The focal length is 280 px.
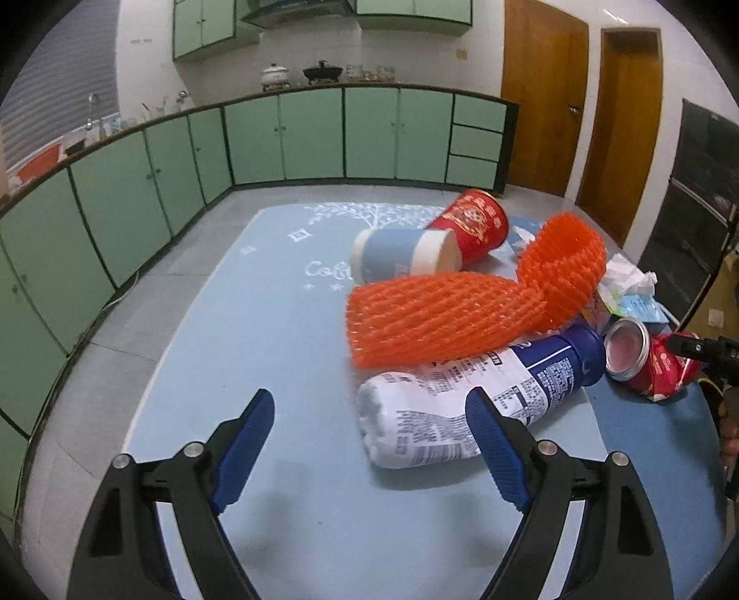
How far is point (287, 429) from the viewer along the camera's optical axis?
0.158 m

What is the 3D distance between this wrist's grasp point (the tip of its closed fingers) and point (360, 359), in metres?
0.025

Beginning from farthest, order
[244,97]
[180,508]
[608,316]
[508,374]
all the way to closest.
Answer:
[244,97]
[608,316]
[508,374]
[180,508]

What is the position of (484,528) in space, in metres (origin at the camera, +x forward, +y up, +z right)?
(0.111, -0.116, 0.062)

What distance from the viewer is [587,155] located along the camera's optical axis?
1735 mm

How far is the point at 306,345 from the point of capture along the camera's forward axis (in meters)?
0.207

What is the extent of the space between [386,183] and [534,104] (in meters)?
1.607

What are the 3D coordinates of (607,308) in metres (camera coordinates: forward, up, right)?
(0.194, 0.005, 0.221)

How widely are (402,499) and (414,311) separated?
4.07 inches

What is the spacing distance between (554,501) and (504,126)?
2.141 m

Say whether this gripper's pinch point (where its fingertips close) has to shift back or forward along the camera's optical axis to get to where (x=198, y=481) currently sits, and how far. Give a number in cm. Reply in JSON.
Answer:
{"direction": "back", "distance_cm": 7.7}

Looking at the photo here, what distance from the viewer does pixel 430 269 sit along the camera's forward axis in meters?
0.189

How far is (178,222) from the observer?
1.379 m

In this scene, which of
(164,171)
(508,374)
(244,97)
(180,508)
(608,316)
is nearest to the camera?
(180,508)

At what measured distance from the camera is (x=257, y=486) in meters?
0.129

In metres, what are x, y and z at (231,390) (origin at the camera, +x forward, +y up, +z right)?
(0.175, -0.053, -0.096)

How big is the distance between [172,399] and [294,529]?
0.127 meters

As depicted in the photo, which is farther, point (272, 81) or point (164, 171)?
point (272, 81)

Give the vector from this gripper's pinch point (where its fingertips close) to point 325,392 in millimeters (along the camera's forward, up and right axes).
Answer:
(48, -17, -29)

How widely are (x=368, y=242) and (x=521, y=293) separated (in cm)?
12.3

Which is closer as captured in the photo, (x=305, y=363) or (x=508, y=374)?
(x=508, y=374)

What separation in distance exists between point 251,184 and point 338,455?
2.331 metres

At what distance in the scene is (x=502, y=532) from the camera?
0.107 meters

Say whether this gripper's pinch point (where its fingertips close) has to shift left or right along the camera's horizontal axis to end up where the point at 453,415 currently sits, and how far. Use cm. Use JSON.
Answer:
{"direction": "right", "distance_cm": 4.3}

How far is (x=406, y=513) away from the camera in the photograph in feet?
0.401

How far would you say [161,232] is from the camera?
4.059ft
